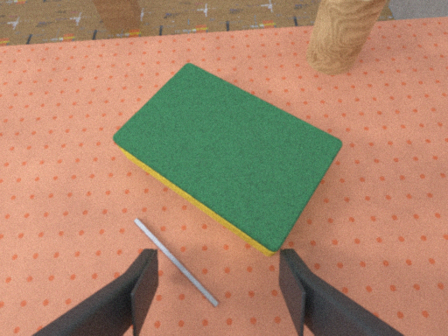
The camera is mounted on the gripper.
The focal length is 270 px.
How far to go forward till I'm level with the cylinder at (341,33)?
Answer:
5.2 centimetres
Which way should the end effector shift to line up with the driver bit at (177,262), left or right?
Answer:
Left
Gripper needs to go left or right to reach the cylinder at (341,33)?
Answer:
Right
